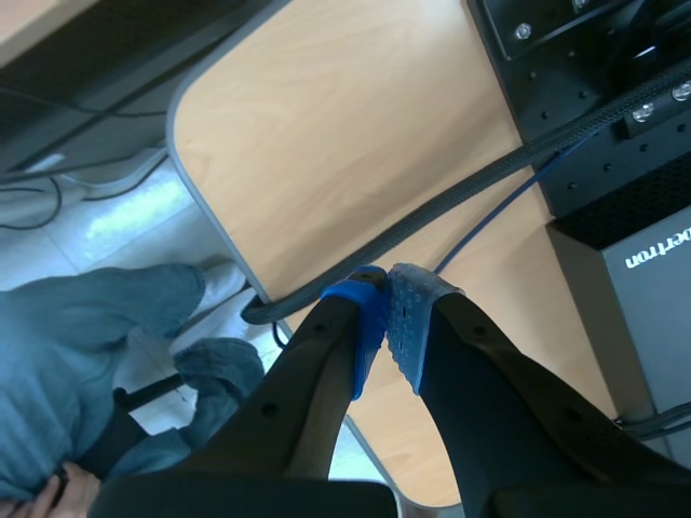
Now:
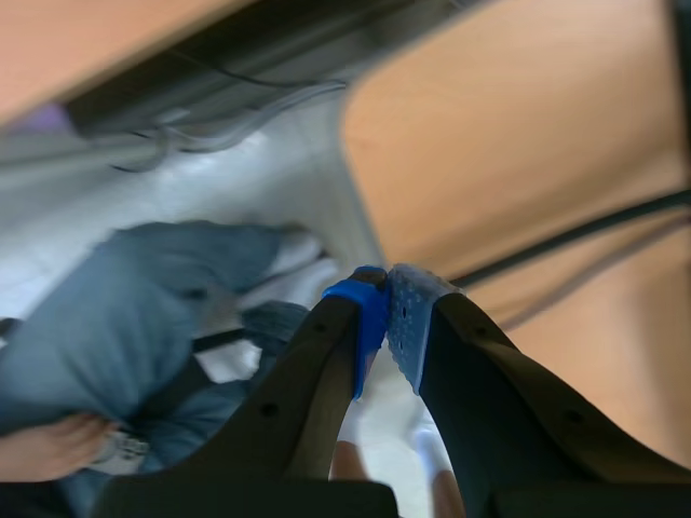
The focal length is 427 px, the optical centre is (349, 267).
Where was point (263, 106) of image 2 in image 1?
[163, 142]
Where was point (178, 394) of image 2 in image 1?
[106, 456]
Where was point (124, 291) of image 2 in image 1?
[16, 357]
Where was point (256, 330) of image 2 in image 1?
[191, 372]
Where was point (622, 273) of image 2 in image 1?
[487, 246]
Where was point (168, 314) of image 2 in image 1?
[77, 372]
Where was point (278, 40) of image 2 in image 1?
[129, 69]
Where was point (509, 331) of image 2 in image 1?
hidden
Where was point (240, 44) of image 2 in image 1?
[88, 78]
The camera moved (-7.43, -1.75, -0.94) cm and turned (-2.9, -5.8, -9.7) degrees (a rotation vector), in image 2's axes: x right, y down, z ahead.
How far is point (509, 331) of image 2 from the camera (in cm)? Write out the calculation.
Match in image 1: hidden, so can't triangulate
Depth ≈ 38.4 cm
